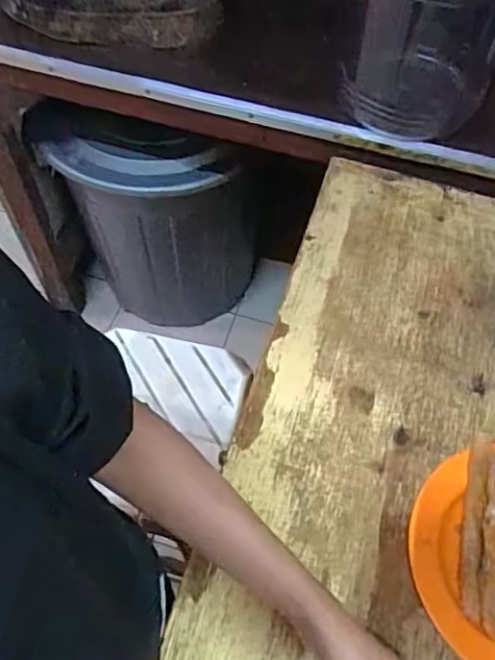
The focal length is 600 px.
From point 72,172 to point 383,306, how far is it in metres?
0.660

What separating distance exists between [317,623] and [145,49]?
0.806 m

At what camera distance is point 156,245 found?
1.257 metres

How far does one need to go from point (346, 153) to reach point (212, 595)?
59.5 centimetres

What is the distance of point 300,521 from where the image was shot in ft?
1.940

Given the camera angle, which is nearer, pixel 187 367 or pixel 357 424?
pixel 357 424

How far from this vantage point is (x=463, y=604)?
55.0cm

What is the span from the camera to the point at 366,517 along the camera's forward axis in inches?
23.49

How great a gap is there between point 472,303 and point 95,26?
66.6cm

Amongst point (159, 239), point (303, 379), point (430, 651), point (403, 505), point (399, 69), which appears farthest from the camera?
point (159, 239)

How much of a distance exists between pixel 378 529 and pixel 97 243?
0.900m

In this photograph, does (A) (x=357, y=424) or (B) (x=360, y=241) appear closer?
(A) (x=357, y=424)

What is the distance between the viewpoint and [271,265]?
159.5cm

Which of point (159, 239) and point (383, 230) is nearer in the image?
point (383, 230)

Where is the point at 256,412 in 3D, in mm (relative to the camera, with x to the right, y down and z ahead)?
(10, 88, 652)

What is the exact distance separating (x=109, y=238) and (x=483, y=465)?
35.96 inches

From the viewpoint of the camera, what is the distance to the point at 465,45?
80.4 centimetres

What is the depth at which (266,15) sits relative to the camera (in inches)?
38.43

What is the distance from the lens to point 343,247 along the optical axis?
762 millimetres

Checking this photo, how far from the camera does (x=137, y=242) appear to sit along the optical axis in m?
1.262

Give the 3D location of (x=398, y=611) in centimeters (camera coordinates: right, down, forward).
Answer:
(13.8, 25.6, 55.5)

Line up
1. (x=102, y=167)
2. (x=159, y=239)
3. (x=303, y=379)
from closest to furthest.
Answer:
(x=303, y=379), (x=102, y=167), (x=159, y=239)

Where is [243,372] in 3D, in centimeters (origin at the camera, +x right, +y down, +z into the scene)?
(-0.6, 6.8, 98.4)
